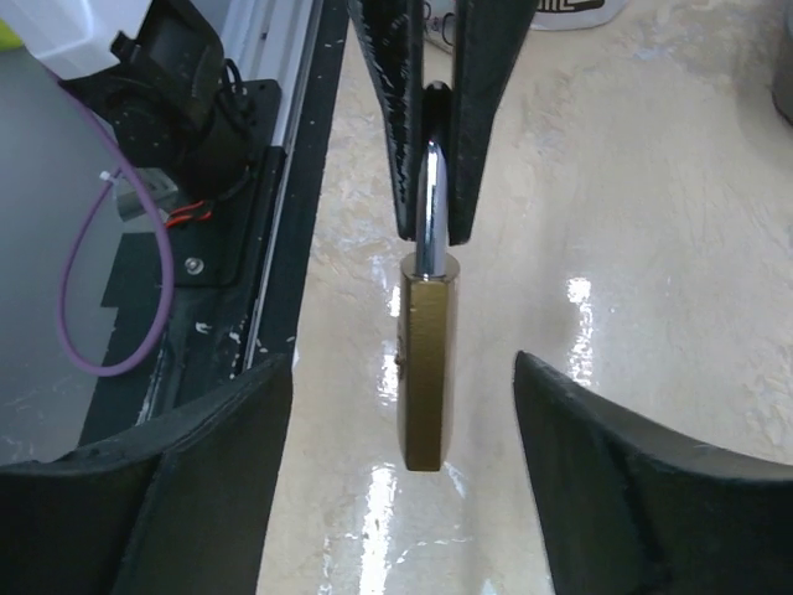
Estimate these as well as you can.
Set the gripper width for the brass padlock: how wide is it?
That'd be about 1.3 centimetres.
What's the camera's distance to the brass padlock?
It's about 11.9 centimetres away.
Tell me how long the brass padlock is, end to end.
It's about 8.2 centimetres long.
